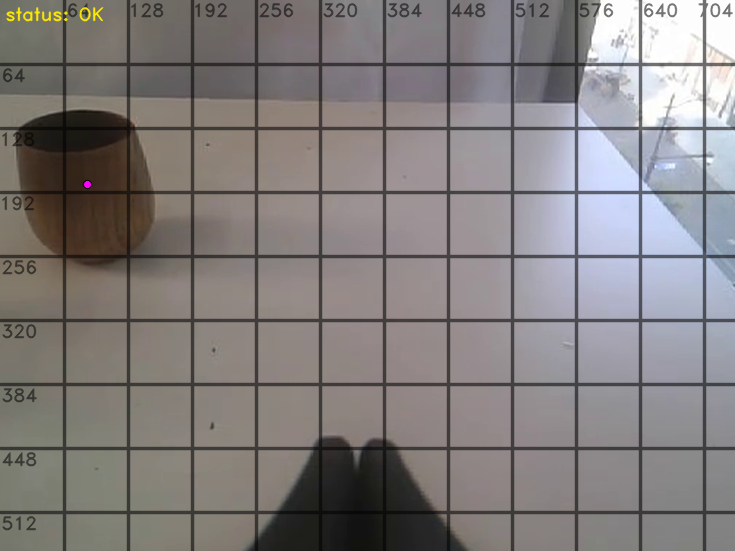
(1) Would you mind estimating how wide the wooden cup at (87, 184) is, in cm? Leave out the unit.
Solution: 7.6
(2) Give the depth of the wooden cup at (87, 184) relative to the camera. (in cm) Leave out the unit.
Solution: 41.7
